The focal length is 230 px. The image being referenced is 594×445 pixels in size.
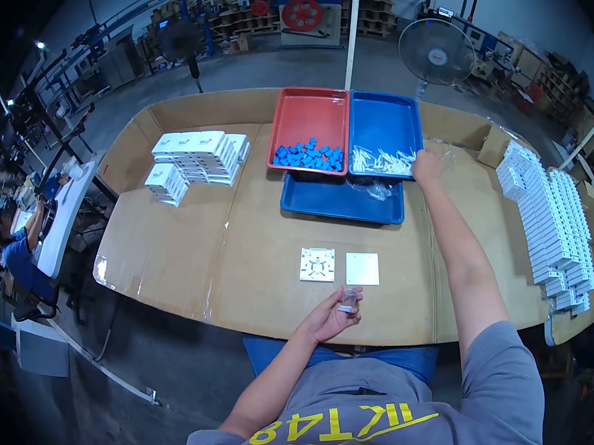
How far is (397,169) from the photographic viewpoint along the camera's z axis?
0.631m

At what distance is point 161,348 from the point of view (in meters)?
1.114

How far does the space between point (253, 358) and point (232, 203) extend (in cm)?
46.3

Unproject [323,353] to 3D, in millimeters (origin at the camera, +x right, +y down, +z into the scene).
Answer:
(64, 335, 514)

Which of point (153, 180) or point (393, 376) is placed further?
point (153, 180)

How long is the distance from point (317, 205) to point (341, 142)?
218mm

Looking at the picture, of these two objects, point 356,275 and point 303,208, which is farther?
point 303,208

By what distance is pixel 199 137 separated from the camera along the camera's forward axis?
2.020 ft

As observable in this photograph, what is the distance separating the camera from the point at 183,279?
0.591m

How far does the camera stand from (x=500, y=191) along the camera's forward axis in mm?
642

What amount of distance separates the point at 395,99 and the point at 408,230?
0.453 metres

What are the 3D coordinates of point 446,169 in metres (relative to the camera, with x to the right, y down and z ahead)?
(0.550, -0.203, 0.700)

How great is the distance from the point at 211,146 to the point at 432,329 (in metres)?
0.785

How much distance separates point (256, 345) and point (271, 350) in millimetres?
47

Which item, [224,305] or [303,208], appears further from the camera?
[303,208]

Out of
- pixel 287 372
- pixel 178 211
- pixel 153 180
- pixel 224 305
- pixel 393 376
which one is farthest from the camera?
pixel 178 211

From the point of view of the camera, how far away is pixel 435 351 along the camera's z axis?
0.490 m

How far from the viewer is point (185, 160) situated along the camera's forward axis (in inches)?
25.39

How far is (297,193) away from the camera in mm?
685

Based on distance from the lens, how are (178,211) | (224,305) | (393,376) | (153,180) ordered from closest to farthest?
(393,376), (224,305), (153,180), (178,211)

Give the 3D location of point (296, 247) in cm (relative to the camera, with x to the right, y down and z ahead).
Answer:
(-0.1, 6.6, 60.7)

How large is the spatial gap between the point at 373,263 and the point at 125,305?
1.611 meters

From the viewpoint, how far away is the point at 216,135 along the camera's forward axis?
24.17 inches
